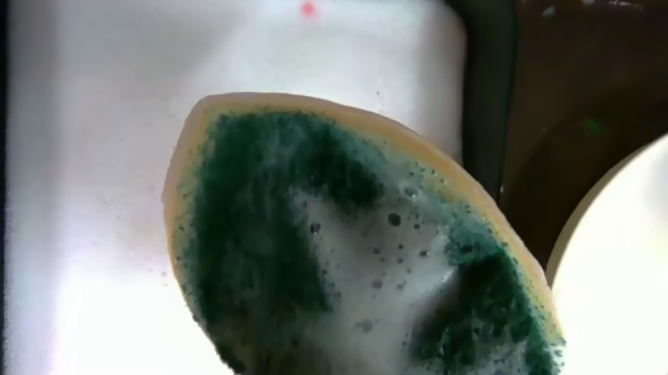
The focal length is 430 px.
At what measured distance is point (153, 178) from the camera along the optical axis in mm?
166

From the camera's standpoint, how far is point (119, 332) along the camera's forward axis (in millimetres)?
170

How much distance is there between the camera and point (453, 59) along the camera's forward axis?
16.8cm

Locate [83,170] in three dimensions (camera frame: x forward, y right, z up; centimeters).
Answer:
(16.3, -9.6, 0.7)

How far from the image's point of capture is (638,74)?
190 millimetres

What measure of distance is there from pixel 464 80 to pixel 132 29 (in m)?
0.129

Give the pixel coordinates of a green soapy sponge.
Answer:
(349, 266)

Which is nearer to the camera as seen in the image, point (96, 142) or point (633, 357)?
point (96, 142)

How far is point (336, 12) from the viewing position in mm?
165

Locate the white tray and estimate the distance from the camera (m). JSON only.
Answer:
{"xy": [87, 148], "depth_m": 0.162}

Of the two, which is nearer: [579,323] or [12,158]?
[12,158]

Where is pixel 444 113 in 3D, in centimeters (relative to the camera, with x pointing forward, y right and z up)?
(17.0, 4.4, 2.9)

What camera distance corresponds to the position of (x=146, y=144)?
0.540 ft

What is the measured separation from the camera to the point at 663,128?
0.635 ft

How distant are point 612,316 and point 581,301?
1.8cm

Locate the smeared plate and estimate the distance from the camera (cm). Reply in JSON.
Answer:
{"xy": [666, 278], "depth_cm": 19.7}

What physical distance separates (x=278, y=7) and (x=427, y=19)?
0.058 m

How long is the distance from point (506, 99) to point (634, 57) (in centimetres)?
8.4

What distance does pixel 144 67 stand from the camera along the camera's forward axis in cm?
16.2
